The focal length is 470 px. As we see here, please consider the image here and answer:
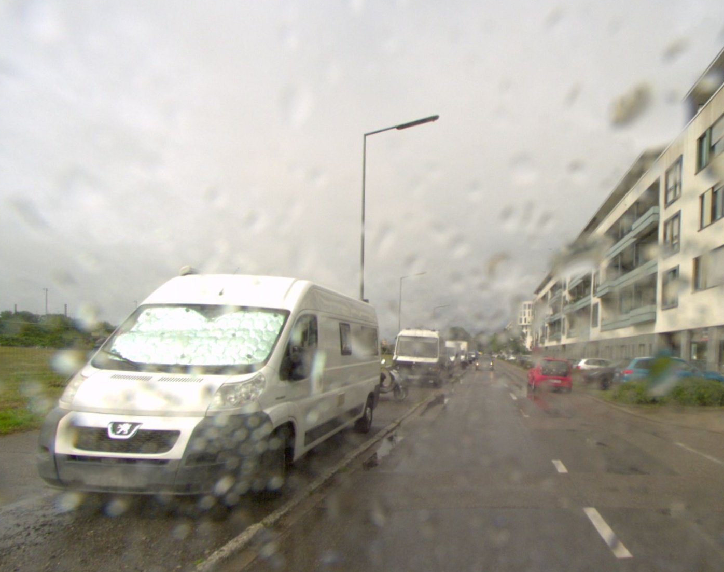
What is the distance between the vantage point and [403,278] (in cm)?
4419

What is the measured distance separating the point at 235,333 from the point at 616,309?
162 ft

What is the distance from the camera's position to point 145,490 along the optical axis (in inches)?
161

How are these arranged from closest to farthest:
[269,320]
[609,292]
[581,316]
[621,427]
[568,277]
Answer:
[269,320]
[621,427]
[609,292]
[581,316]
[568,277]

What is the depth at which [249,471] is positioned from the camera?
4340 millimetres

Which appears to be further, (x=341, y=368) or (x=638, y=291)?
(x=638, y=291)

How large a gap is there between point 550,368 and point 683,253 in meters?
17.1

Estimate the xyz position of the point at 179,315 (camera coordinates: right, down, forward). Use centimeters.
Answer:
(-192, 37, 580)

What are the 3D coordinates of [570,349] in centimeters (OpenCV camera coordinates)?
(3060, 903, 6452)

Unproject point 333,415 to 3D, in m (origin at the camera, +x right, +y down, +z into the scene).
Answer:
(-0.37, 1.79, 6.58)

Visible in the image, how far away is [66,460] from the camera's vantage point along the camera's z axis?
4.55m

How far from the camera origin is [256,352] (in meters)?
5.12

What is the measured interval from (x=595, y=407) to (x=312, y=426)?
1141 cm

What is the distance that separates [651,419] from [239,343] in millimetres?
10979

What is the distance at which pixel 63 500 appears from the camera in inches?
157

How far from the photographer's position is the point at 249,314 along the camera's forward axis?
569cm

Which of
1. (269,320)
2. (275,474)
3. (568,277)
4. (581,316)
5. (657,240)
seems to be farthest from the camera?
(568,277)

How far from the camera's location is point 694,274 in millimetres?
24829

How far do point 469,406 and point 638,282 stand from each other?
97.4 ft

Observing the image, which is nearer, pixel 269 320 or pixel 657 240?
pixel 269 320

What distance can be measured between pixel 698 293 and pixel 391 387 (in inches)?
824

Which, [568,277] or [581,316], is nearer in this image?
[581,316]

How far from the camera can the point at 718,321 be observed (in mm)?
21420
